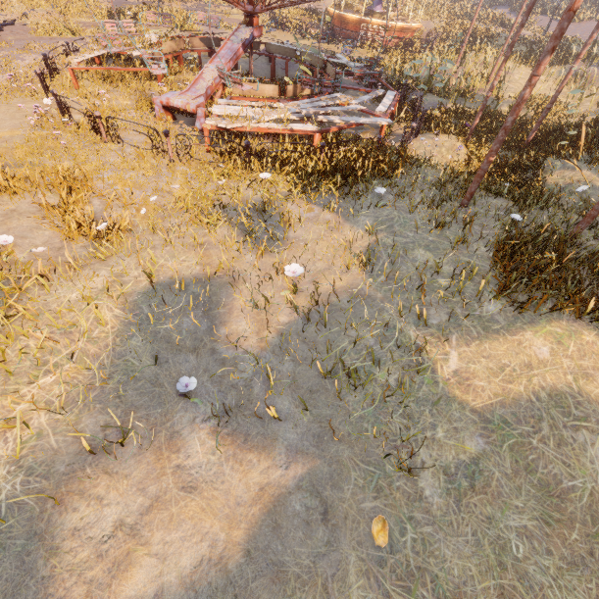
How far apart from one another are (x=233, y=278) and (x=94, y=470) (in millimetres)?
2988

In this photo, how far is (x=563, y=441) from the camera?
3.68 m

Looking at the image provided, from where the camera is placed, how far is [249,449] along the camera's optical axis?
11.7 ft

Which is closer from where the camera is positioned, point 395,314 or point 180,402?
point 180,402

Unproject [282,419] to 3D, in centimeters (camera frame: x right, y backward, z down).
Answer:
(-21, -389, 149)

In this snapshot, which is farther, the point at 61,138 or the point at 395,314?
the point at 61,138

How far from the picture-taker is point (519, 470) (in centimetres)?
345

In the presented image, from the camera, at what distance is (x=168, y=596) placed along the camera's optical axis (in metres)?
2.64

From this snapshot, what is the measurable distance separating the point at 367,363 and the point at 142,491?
2.85 metres

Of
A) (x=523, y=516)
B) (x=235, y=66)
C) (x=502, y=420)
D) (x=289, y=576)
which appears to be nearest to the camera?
(x=289, y=576)

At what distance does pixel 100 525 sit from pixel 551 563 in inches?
167

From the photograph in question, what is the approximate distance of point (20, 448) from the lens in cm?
330

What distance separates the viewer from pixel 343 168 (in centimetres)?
800

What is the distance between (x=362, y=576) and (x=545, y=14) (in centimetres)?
5602

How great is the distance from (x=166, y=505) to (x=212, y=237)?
400cm

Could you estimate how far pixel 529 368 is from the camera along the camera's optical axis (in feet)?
14.2

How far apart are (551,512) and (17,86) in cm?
1676

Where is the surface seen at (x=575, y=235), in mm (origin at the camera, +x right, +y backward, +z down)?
(5232, -5916, -1202)

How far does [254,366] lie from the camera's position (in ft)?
14.6

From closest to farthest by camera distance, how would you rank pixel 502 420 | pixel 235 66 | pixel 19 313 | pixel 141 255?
pixel 502 420
pixel 19 313
pixel 141 255
pixel 235 66

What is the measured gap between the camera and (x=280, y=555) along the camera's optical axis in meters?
2.87

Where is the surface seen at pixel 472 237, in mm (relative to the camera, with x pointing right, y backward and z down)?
(3420, -6211, -1220)

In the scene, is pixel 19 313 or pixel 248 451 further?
pixel 19 313
